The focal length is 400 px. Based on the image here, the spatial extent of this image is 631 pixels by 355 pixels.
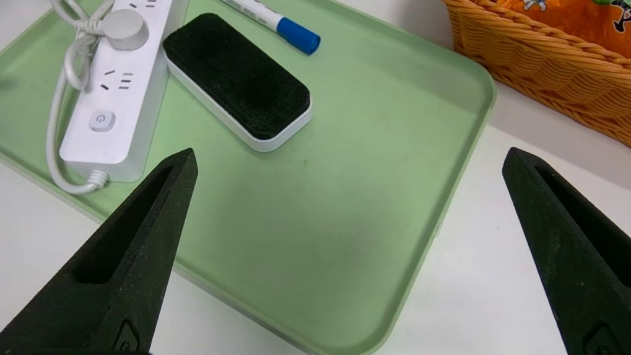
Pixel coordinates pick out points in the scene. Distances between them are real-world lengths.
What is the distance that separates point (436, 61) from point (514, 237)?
0.16 metres

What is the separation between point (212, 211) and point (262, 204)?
0.122ft

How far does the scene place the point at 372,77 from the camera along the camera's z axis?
1.138 ft

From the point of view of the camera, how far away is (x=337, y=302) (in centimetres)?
26.9

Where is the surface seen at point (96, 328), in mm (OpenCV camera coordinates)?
(-35, 24, 64)

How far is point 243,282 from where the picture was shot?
0.27 m

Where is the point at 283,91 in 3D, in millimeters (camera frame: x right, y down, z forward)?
(-23, -64, 298)

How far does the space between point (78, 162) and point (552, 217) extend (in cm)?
28.4

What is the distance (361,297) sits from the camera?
0.887 feet

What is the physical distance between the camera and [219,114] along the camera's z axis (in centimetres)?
31.0

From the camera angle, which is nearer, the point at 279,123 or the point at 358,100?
the point at 279,123

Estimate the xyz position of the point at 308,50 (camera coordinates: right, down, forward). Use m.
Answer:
(-0.006, -0.109, 0.345)

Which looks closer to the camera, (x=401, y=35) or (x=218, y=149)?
(x=218, y=149)

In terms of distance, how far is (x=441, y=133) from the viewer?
0.33m

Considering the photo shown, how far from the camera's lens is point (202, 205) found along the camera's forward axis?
0.29m

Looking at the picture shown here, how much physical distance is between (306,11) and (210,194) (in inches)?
7.77

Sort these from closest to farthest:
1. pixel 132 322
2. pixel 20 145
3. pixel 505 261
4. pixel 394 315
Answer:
pixel 132 322 < pixel 394 315 < pixel 505 261 < pixel 20 145

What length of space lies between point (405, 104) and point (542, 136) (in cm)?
11.4

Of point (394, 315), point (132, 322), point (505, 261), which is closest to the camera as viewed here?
point (132, 322)

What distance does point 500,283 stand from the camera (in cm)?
27.8

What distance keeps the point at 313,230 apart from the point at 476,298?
0.398 feet

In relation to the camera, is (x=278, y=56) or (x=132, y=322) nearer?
(x=132, y=322)

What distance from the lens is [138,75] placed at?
0.30 meters
